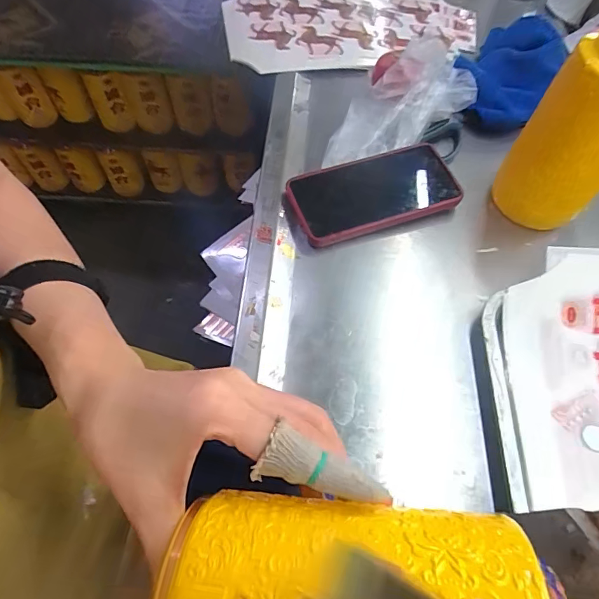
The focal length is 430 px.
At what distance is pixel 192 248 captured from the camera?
1.211 meters

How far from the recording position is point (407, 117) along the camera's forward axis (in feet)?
1.529

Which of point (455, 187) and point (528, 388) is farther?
point (455, 187)

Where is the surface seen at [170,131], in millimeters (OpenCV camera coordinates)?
(-314, -408, 1042)

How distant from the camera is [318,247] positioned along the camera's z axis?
0.409 m

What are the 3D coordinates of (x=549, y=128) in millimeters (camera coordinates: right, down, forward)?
(208, -142, 357)

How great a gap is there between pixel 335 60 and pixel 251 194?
0.283 meters

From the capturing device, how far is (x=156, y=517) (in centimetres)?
20.2

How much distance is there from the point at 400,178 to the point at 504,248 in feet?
0.406

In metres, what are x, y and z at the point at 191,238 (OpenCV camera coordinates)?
(-0.307, -0.174, 1.215)

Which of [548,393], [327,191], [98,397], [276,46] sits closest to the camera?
[98,397]

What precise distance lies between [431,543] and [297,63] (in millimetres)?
548

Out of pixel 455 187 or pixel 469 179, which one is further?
pixel 469 179

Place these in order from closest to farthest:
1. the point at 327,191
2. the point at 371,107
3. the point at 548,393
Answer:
the point at 548,393
the point at 327,191
the point at 371,107

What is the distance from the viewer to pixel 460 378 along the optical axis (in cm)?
35.0

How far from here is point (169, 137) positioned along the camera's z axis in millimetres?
1056

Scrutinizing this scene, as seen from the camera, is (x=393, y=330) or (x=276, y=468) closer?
(x=276, y=468)

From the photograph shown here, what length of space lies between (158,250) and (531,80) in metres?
0.974

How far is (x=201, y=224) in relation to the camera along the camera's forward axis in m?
1.219

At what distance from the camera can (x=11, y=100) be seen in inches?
40.26

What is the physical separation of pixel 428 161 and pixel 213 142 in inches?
29.40

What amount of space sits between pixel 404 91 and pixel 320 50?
16.1cm

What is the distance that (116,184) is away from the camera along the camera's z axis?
1173 mm
